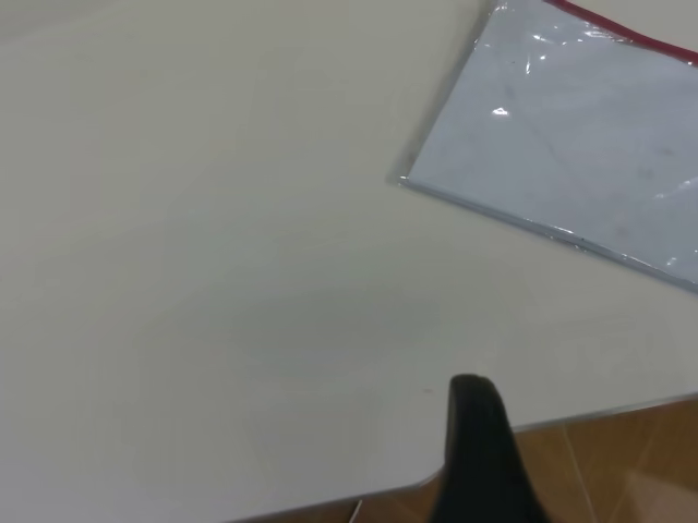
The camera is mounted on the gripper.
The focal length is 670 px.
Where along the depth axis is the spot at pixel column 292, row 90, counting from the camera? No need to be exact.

59 cm.

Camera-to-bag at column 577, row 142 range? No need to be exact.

56 cm.

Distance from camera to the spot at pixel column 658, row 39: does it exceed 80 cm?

Nope.

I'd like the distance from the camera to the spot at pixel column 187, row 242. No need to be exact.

53 cm.

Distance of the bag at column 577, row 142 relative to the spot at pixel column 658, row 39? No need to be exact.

14 cm.

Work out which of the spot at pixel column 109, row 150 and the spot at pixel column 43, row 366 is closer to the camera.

The spot at pixel column 43, row 366.

